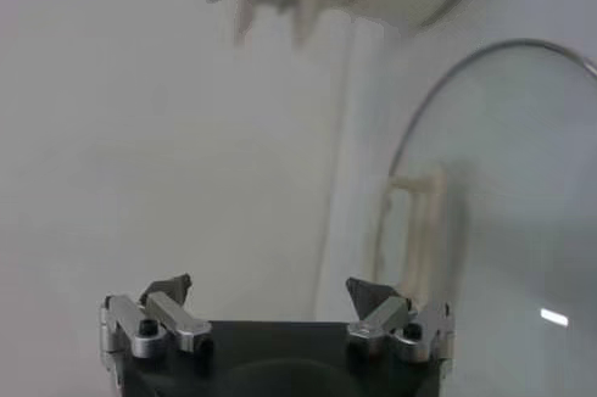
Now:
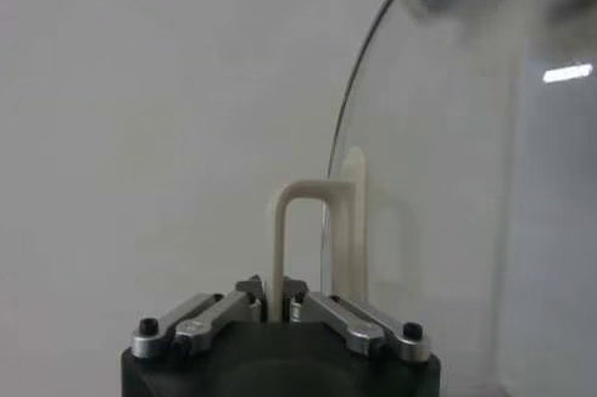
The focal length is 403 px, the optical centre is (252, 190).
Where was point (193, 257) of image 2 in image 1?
[54, 194]
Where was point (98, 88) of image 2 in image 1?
out of view
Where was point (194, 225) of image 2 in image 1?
[57, 166]
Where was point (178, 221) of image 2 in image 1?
[43, 161]
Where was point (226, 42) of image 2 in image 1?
[93, 8]
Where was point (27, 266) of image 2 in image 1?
out of view
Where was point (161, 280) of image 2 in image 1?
[24, 214]
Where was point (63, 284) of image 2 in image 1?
out of view
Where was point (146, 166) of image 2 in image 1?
[16, 112]
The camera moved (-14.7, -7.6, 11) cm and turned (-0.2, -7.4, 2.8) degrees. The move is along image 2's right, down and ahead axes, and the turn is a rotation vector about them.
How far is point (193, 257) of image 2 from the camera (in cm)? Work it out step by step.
In image 1: (54, 194)
Lens distortion: small
With the camera's turn undone = (54, 194) rotated by (0.2, 7.4, -2.8) degrees = (115, 200)
Parallax in x = 115 - 193 = -78 px
Pixels from centre = 115 - 252 = -137 px
Depth = (focal length * move right - pixels from centre * move ahead) / parallax = (403 * (-14.7) - (-137) * 11) / (-78) = (-5924.1 - (-1507)) / (-78) = -4417.1 / (-78) = 56.6 cm
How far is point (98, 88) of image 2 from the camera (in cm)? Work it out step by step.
In image 1: out of view, so can't triangulate
Depth by eye: about 57.4 cm
